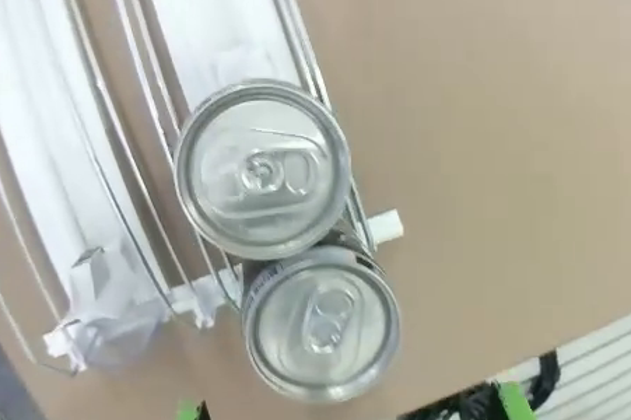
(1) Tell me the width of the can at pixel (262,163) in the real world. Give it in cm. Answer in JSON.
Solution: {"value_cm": 5.4}
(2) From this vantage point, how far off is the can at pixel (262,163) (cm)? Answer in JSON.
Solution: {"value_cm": 15.0}
